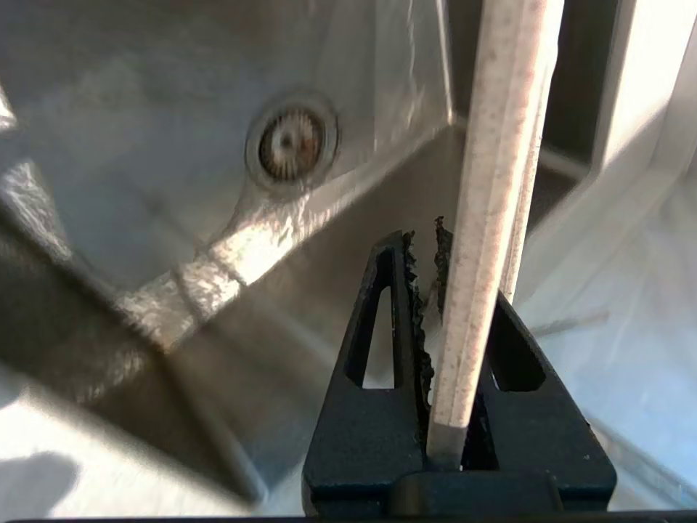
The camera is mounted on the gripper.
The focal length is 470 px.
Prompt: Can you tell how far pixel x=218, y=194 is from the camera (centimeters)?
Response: 46.5 centimeters.

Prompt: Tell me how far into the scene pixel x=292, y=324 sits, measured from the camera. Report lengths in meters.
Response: 0.498 meters.

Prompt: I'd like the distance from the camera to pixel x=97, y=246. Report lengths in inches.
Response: 16.2 inches.

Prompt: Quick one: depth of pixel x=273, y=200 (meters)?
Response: 0.511 meters.

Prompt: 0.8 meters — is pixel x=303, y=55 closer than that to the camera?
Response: Yes.

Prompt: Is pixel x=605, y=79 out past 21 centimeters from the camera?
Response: Yes.

